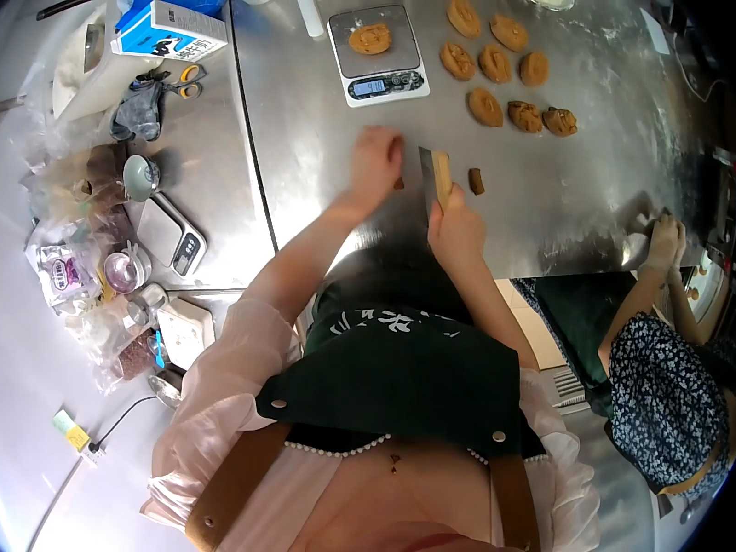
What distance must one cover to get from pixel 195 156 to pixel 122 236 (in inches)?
13.39

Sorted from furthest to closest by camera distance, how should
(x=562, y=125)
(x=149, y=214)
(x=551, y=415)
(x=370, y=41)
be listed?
(x=149, y=214)
(x=562, y=125)
(x=370, y=41)
(x=551, y=415)

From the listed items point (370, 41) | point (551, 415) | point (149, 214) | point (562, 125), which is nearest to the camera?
point (551, 415)

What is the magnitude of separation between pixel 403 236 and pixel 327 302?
18.6 cm

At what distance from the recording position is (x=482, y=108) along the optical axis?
356 mm

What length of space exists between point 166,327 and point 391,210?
638 millimetres

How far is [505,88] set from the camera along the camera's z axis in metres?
0.358

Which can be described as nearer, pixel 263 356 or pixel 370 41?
pixel 263 356

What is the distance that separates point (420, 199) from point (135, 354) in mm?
934

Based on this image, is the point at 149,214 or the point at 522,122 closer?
the point at 522,122

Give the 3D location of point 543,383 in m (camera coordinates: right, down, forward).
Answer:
(1.118, 0.659, 1.432)

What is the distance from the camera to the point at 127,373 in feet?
2.005

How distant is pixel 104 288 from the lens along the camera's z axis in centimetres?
50.7

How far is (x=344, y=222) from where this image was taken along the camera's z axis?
36.8 centimetres

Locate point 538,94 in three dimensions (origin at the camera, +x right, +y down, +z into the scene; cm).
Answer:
(29.9, -30.4, 34.1)

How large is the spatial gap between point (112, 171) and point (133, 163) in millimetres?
60

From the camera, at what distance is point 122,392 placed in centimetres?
71.2

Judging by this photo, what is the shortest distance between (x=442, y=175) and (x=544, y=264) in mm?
322

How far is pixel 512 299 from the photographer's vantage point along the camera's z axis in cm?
140.1

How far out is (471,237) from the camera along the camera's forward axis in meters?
0.350

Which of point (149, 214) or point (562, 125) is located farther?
point (149, 214)

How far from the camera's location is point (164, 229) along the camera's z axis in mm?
525

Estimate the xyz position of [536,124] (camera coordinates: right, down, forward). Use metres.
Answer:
(0.277, -0.240, 0.348)
